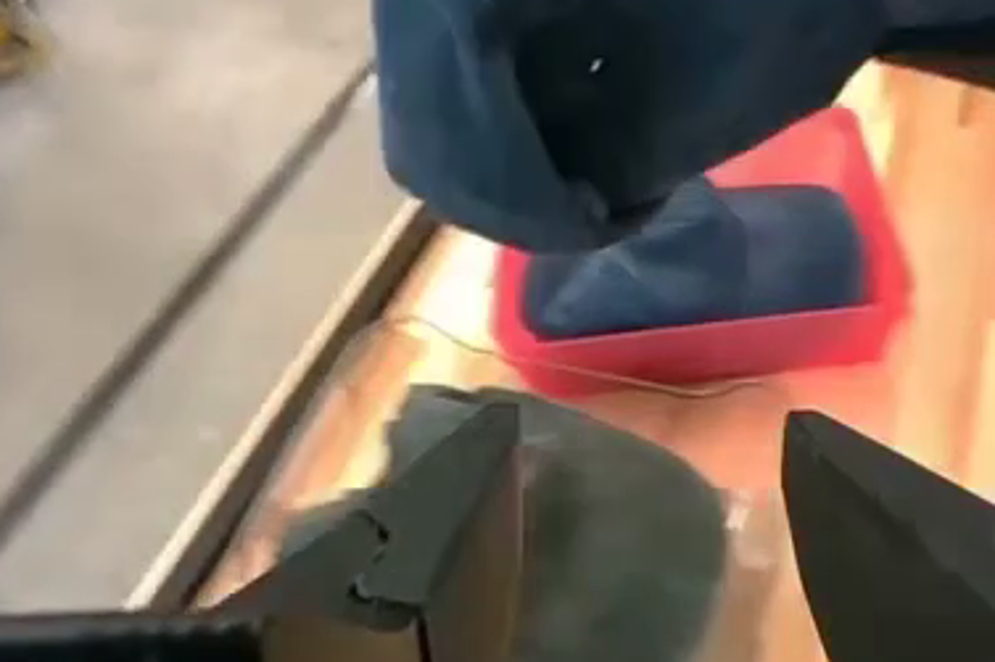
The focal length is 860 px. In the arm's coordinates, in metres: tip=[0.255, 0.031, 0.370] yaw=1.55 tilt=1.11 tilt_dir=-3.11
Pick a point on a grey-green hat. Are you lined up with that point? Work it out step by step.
Grey-green hat: pixel (579, 568)
Going straight down, the gripper lands: below the picture
Error right in the picture ~ -0.045 m
Error up in the picture ~ 0.128 m
Picture right, in the arm's axes = (cos(yaw), sin(yaw)) = (cos(1.55), sin(1.55)) = (0.021, 1.000)
Picture up, in the arm's axes = (-sin(yaw), cos(yaw)) = (-1.000, 0.021)
Move = error right * picture right + error up * picture up = -0.045 * (0.021, 1.000) + 0.128 * (-1.000, 0.021) = (-0.129, -0.042) m
New position = tip + move = (0.255, 0.031) + (-0.129, -0.042) = (0.126, -0.011) m
Length of the move = sqrt((-0.129)**2 + (-0.042)**2) = 0.136 m
Lined up (within 0.02 m)? 0.136 >= 0.02, so no
